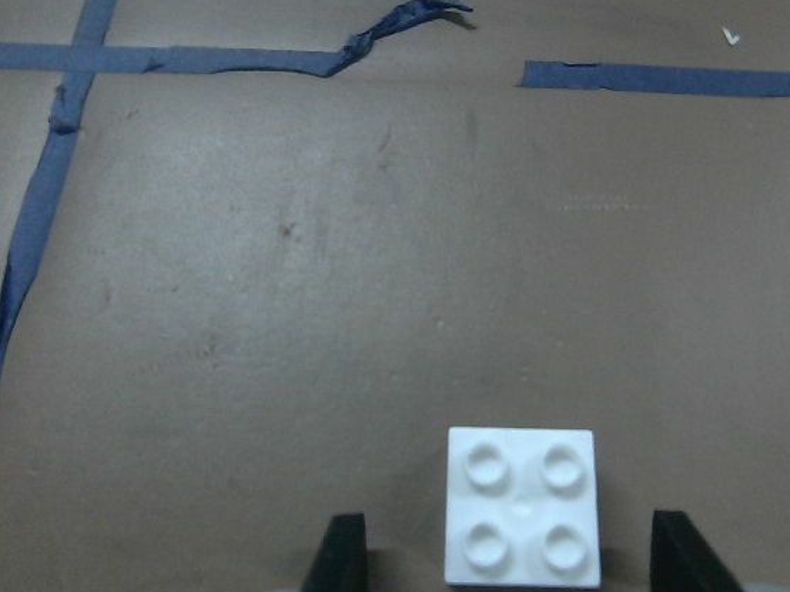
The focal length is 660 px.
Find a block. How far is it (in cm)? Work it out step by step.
Position in the image: (522, 484)
Edges: (522, 586), (525, 430)
Span in the image = √((525 − 522)² + (586 − 430)²) = 156 px
Real span ≈ 3.1 cm
Distance from the camera = focal length × real span ÷ span in the image = 660 × 3.1 ÷ 156 = 13.1 cm
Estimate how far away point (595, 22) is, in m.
0.213
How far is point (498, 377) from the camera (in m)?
0.171
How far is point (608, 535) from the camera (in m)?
0.158
